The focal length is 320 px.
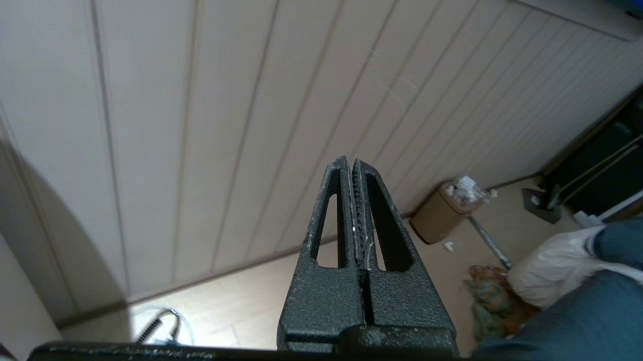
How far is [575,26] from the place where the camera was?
971 millimetres

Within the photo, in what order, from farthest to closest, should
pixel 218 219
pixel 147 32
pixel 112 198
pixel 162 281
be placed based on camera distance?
pixel 162 281 > pixel 218 219 > pixel 112 198 > pixel 147 32

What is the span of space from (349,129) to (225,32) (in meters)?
0.416

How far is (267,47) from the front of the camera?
0.530 m

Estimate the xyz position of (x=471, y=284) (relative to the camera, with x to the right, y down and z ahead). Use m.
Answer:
(0.715, 0.497, 1.536)

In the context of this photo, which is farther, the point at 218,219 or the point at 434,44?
the point at 218,219

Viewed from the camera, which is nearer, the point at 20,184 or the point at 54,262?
the point at 20,184

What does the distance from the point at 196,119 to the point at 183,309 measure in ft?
2.424

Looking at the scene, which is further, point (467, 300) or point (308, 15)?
point (467, 300)

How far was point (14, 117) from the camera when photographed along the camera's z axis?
1.396ft

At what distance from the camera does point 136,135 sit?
542mm

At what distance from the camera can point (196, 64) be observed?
49.8 cm

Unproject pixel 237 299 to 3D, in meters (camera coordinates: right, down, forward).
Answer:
(-0.299, 0.418, 1.138)

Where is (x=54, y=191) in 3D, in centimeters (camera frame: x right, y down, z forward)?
(-45.9, 1.8, 54.7)

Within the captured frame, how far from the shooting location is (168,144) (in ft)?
1.937

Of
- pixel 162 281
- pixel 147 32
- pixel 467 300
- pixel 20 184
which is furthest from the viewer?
pixel 467 300

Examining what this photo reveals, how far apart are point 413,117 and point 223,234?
0.640 metres

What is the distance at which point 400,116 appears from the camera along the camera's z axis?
0.892 metres

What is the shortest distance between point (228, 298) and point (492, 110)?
45.06 inches

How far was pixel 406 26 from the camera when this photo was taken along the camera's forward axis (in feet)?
2.113

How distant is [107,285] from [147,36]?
70.3cm

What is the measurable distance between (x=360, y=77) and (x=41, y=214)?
0.659 metres

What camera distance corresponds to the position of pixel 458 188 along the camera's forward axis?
1.463 m
